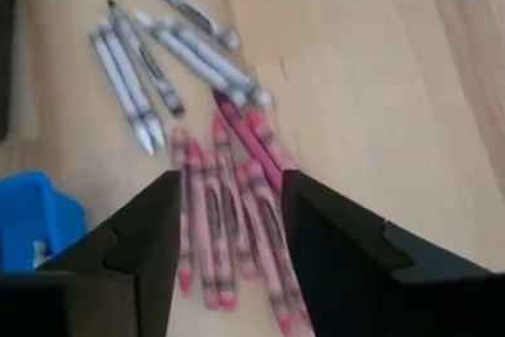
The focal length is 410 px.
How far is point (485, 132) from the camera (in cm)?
21.6
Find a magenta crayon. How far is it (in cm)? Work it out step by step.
Pixel: (203, 244)
Edge pixels: (190, 141), (211, 309)
Span in the image = √((211 - 190)² + (309 - 141)²) = 169 px
True span ≈ 9.1 cm
Depth = focal length · true span / span in the image = 410 · 9.1 / 169 = 22.1 cm
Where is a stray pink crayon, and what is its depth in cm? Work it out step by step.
Pixel: (231, 195)
Edge pixels: (214, 118), (247, 278)
Span in the image = √((247 - 214)² + (278 - 118)²) = 163 px
True span ≈ 8.9 cm
Depth = focal length · true span / span in the image = 410 · 8.9 / 163 = 22.4 cm
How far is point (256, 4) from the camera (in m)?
0.255
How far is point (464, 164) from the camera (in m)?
0.215
